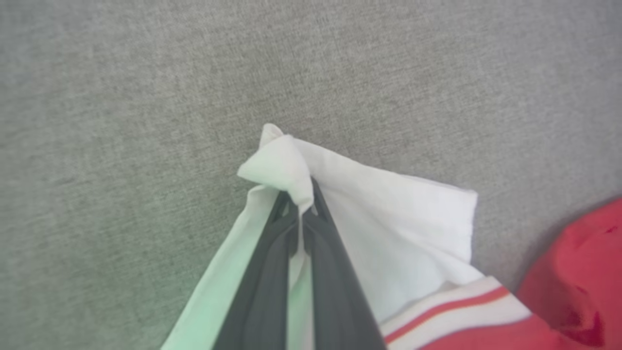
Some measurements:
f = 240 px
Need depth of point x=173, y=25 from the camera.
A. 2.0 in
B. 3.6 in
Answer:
B. 3.6 in
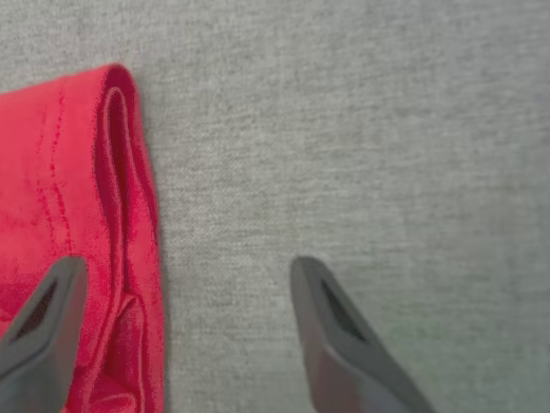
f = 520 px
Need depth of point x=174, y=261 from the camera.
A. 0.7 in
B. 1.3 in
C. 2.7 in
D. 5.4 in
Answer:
D. 5.4 in
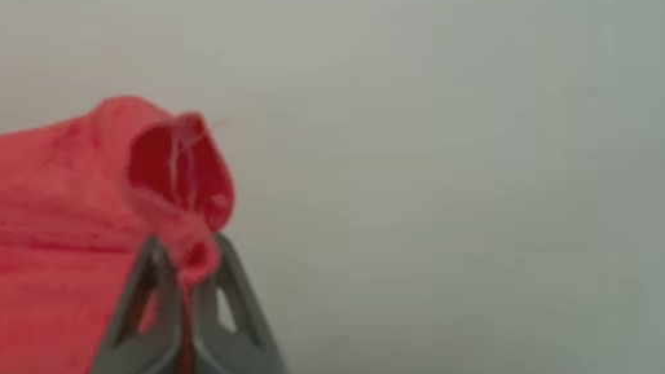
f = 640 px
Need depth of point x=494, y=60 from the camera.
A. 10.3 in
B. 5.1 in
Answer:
A. 10.3 in
